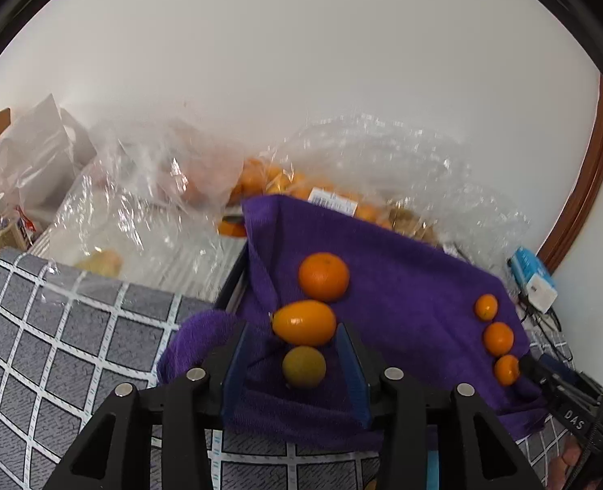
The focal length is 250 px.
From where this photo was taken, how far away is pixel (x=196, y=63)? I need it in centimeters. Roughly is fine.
27 cm
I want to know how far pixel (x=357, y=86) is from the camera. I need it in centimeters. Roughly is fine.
30 cm
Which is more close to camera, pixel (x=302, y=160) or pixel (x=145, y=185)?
pixel (x=145, y=185)
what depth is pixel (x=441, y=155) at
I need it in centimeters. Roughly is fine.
25 cm
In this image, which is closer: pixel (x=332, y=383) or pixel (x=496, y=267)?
pixel (x=332, y=383)
